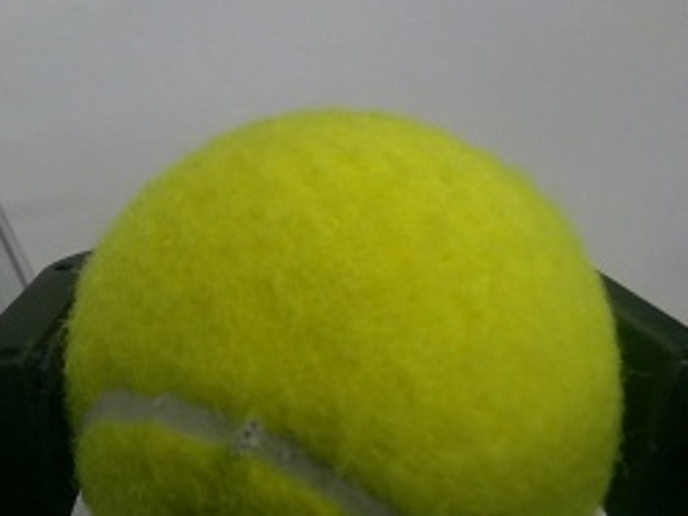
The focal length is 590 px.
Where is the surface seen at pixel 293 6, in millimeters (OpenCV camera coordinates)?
(-27, -127, 305)

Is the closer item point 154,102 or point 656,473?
point 656,473

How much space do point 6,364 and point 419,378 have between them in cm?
4.6

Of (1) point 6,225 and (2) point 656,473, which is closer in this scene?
(2) point 656,473

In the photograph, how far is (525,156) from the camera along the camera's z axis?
1.083 ft

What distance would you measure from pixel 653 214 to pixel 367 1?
0.638 feet

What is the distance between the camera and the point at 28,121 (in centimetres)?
22.2

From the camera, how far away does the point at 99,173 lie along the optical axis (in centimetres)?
22.6

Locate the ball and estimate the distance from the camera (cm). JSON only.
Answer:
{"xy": [342, 364], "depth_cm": 5.0}

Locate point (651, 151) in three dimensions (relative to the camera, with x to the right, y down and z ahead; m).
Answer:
(0.174, -0.061, 0.375)

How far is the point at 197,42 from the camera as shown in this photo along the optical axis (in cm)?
27.1

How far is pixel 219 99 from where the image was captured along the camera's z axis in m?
0.263

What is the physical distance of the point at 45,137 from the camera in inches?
8.76

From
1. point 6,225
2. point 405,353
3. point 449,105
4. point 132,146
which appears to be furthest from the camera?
point 449,105

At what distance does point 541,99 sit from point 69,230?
0.875ft

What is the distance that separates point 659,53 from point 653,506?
1.343 ft

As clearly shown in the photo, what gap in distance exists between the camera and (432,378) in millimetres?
51

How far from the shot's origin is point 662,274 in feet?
1.102
